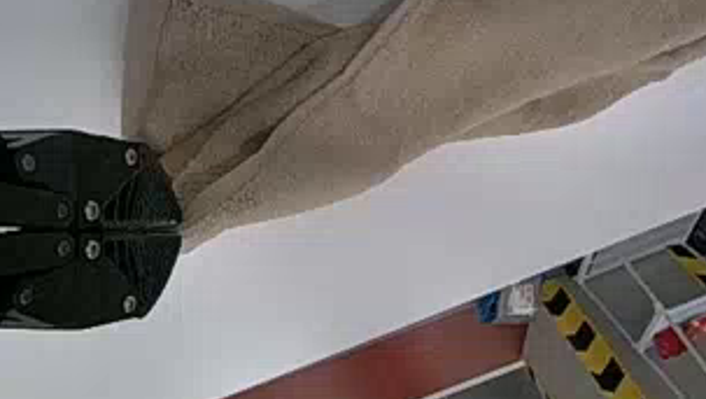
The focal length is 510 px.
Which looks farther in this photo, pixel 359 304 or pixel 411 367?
pixel 411 367

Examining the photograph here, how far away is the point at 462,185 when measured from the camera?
436mm

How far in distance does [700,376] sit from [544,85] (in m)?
2.171

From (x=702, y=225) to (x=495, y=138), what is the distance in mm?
2538

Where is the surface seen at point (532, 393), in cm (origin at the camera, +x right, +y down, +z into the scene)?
(123.7, 133.6, 341.9)

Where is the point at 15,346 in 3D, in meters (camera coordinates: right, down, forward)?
(-0.272, 0.118, 0.396)

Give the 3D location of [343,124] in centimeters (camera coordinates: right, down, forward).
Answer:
(-0.6, -4.9, 33.7)

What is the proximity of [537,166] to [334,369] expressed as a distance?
81.90 inches

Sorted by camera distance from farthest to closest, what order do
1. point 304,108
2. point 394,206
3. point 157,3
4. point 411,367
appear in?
point 411,367, point 394,206, point 304,108, point 157,3

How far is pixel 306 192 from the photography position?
13.86 inches

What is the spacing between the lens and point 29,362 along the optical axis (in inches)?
16.27

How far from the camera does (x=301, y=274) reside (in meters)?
0.448

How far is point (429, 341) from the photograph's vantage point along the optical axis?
2.451 metres

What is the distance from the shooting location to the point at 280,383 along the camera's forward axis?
89.63 inches

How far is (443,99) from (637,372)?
212.1 cm

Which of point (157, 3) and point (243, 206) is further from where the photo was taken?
point (243, 206)

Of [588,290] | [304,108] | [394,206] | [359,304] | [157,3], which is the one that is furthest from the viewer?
[588,290]

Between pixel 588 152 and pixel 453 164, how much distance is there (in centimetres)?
13.8

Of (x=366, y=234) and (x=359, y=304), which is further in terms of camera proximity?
(x=359, y=304)

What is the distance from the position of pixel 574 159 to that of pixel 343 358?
2.005 meters

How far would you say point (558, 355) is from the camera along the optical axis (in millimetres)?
2372

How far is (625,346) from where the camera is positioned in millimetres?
2067

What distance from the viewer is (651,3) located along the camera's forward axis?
0.341 meters
